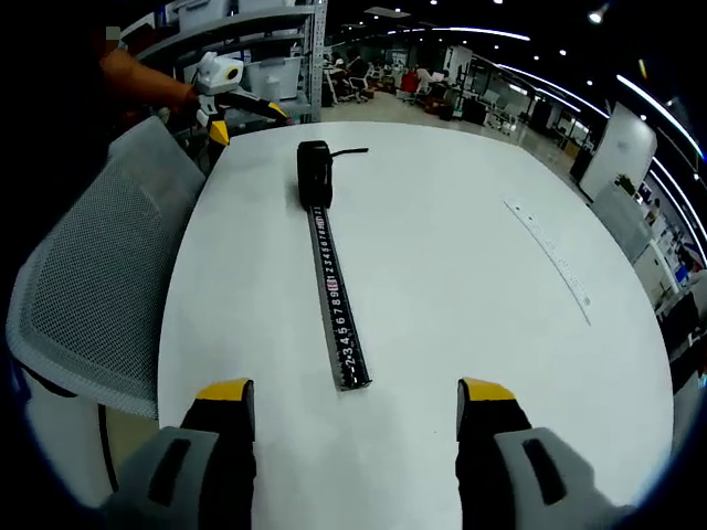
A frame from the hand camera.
Q: Compute the norm of the vector from the spot at pixel (335, 399) to the spot at pixel (412, 437). Report lengths in cm.
A: Around 7.4 cm
Q: Which has more distance from the camera: the spot at pixel (509, 115) or the spot at pixel (335, 399)?
A: The spot at pixel (509, 115)
Q: How far into the scene is the spot at pixel (249, 348), counting from the camera? Report lengths in cm.
A: Around 19.2 cm
Q: I need to know which of the spot at pixel (420, 452) and the spot at pixel (478, 162) is farther from the camera.
A: The spot at pixel (478, 162)
